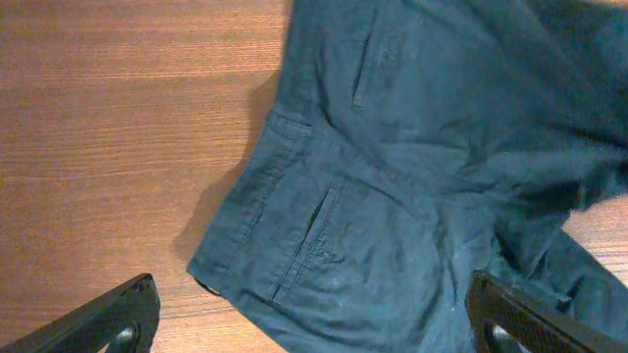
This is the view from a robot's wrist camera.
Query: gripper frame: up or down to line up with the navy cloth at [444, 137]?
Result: down
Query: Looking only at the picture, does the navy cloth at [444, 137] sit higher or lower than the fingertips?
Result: higher
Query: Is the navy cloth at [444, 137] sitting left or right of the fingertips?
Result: right
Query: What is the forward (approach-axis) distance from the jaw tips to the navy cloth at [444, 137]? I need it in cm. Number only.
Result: 29.1
